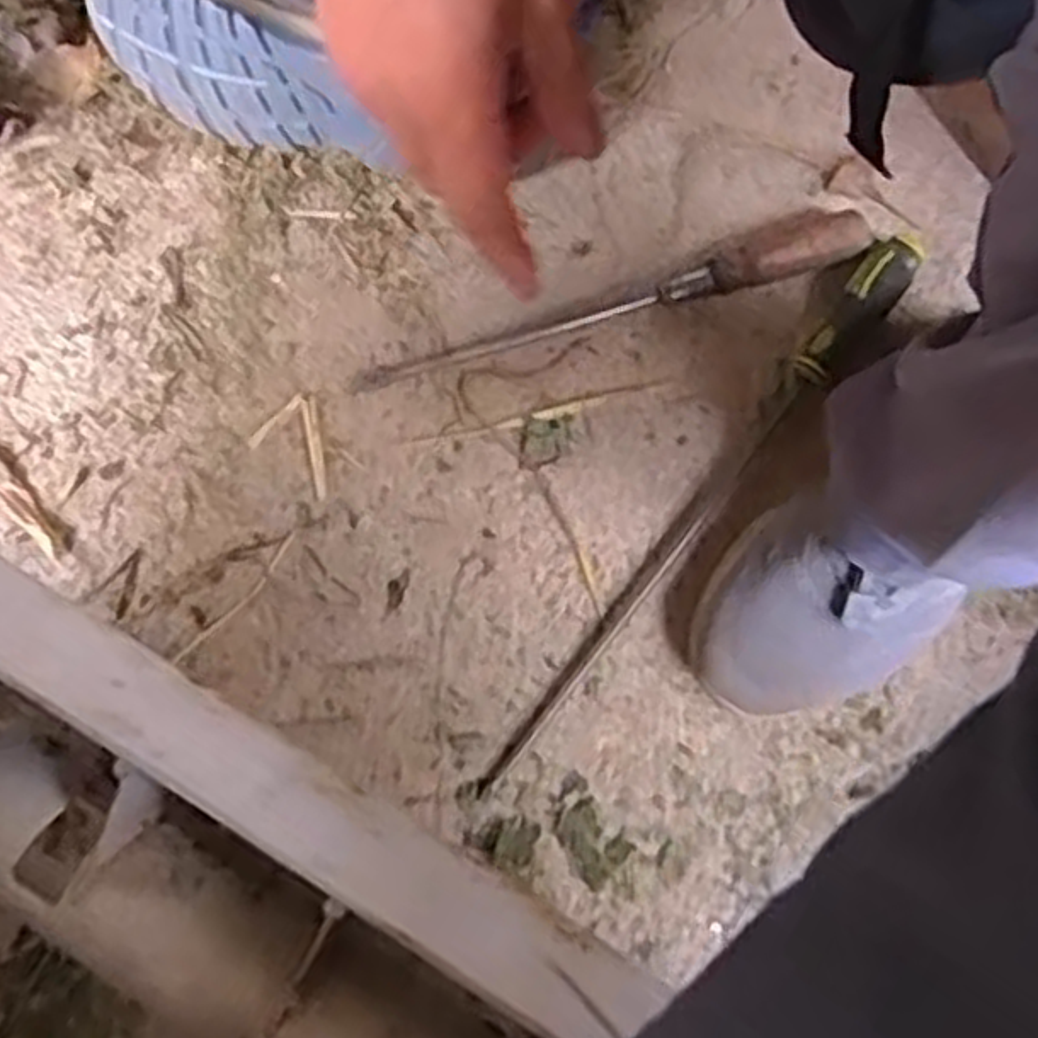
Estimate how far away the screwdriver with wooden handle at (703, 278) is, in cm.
67.4
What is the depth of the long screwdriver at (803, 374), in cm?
63.7
